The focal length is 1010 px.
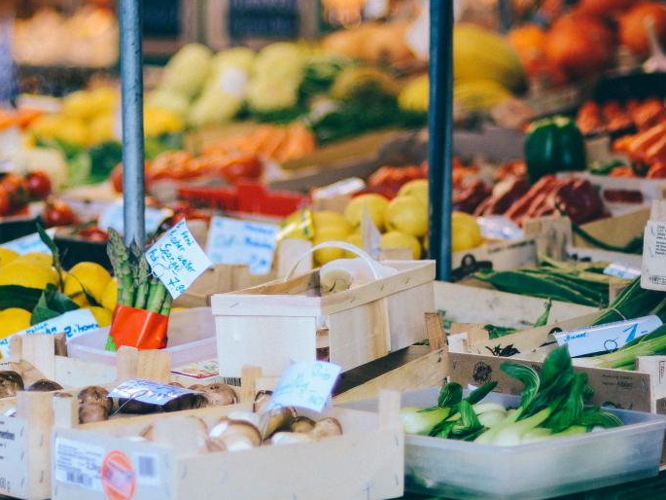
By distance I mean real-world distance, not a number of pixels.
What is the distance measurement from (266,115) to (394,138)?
1.52 m

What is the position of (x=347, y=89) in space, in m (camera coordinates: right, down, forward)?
(0.09, -1.01, 6.32)

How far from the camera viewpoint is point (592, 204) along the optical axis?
12.7 feet

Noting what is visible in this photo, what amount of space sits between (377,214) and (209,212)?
1.00 metres

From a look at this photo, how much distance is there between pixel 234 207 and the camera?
4.50m

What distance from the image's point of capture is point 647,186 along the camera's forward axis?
3941mm

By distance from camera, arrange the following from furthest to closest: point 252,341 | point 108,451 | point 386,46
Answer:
point 386,46 → point 252,341 → point 108,451

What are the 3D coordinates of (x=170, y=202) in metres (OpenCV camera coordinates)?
(-0.74, -0.22, 4.59)

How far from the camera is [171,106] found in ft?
23.5

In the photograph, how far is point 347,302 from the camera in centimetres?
227

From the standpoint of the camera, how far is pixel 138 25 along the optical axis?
2753mm

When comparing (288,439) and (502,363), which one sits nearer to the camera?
(288,439)

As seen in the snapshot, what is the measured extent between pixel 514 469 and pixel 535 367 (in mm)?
348

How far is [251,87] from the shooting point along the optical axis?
7.05m

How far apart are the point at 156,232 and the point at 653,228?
1.76m

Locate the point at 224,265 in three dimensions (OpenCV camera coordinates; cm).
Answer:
(-35, 5, 319)

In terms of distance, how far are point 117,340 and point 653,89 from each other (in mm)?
4047

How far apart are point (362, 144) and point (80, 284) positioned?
2.54 meters

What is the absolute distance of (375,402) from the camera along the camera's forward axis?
2.23 meters

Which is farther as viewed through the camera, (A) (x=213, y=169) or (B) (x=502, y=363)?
(A) (x=213, y=169)

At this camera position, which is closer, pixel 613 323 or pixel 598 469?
pixel 598 469

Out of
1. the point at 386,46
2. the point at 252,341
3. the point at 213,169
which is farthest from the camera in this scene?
the point at 386,46

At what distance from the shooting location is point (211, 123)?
6874 mm
